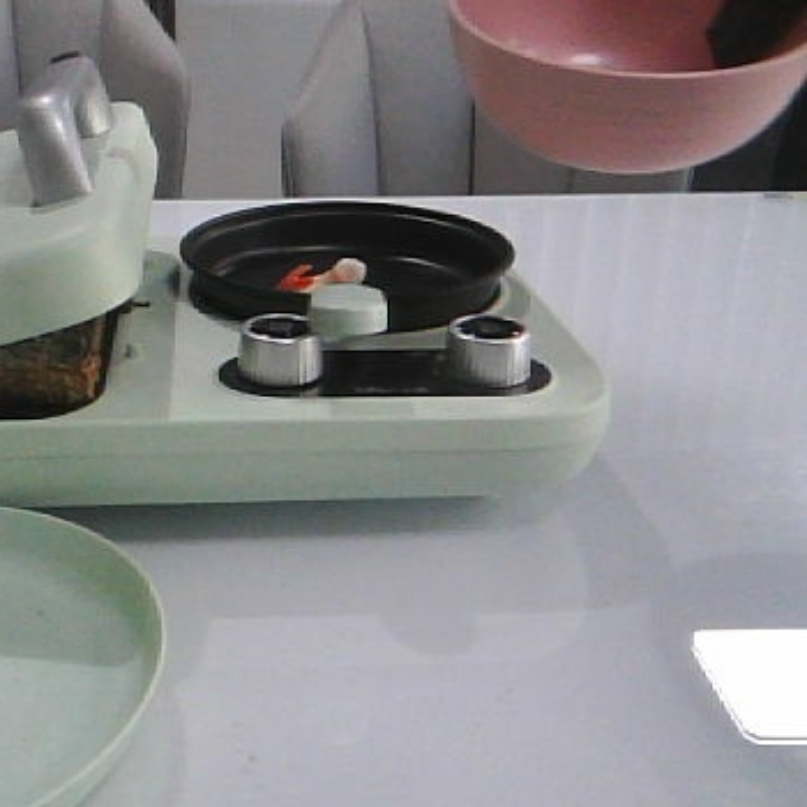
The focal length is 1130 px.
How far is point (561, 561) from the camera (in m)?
0.446
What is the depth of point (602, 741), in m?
0.350
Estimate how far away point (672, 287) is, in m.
0.758
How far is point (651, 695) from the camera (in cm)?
37.1
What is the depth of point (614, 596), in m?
0.424
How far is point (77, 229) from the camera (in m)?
0.406
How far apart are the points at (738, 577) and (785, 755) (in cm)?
10.3
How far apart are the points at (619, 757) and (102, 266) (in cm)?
23.6
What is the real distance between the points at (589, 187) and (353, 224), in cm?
81.8
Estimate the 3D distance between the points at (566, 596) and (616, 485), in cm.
9.7
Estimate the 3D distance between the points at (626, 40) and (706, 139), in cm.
10.5
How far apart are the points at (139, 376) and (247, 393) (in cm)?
5.1
